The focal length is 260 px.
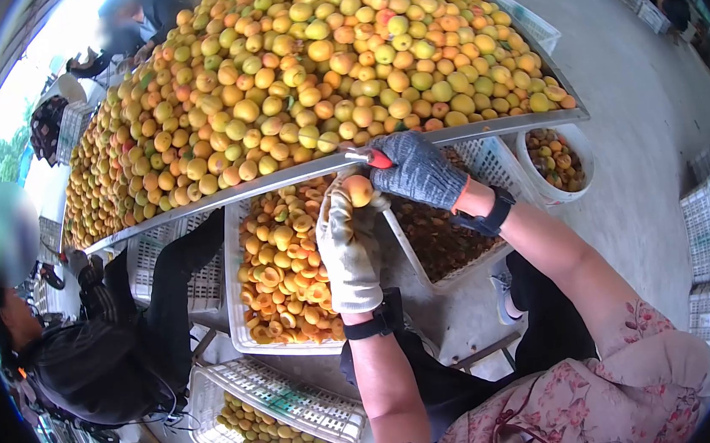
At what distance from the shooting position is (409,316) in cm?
75.4

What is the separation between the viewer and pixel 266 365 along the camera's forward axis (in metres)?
0.79

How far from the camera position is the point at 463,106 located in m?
0.43

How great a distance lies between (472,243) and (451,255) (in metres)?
0.07

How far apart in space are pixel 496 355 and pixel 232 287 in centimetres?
78.9

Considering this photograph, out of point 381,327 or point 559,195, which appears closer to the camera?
point 381,327

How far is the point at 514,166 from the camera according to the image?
0.55 m

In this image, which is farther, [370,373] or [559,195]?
[559,195]

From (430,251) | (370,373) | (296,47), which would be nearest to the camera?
(370,373)

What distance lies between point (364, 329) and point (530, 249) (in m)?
0.22

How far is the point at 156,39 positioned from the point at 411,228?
1562 millimetres

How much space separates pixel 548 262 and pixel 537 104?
322mm

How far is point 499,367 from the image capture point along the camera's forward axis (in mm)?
638

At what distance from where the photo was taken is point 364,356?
0.968 ft

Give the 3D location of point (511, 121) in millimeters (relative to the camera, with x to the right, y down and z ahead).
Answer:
(284, -180, 388)

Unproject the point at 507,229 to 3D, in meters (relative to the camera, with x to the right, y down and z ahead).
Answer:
(0.173, 0.011, 0.260)

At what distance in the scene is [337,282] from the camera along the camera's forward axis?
29.0 centimetres

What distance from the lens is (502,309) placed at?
25.21 inches

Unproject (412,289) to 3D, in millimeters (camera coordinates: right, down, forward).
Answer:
(178, 215, 786)

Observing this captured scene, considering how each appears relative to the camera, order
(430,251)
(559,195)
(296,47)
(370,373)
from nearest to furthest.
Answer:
(370,373)
(296,47)
(559,195)
(430,251)

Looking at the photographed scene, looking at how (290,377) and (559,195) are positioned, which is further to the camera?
(290,377)

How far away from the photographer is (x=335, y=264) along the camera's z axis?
0.28 metres

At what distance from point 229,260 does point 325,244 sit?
18.17 inches
